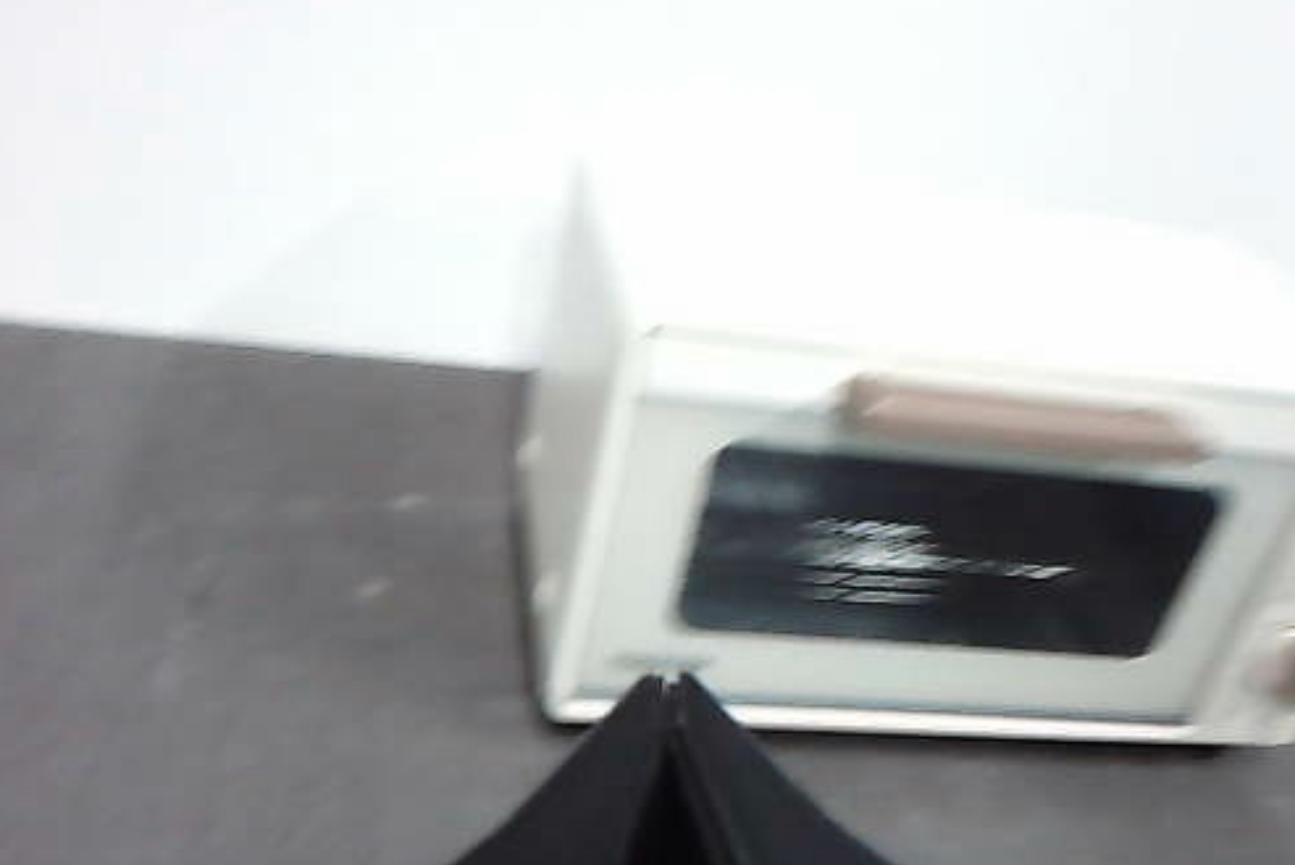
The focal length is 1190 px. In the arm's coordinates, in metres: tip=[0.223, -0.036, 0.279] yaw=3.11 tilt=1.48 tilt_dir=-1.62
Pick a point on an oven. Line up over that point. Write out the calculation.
Oven: pixel (962, 500)
Where the gripper would land: below the image
Error right in the image ≈ 0.139 m
Error up in the image ≈ 0.319 m
Image right, in the arm's axes = (cos(yaw), sin(yaw)) = (cos(3.11), sin(3.11)) = (-1.000, 0.032)
Image up, in the arm's axes = (-sin(yaw), cos(yaw)) = (-0.032, -1.000)
Move = error right × image right + error up × image up = 0.139 × (-1.000, 0.032) + 0.319 × (-0.032, -1.000) = (-0.149, -0.315) m
Target = tip + move = (0.223, -0.036) + (-0.149, -0.315) = (0.074, -0.351) m
Length of the move = √((-0.149)² + (-0.315)²) = 0.348 m
Already lined up (within 0.02 m)? 0.348 ≥ 0.02, so no
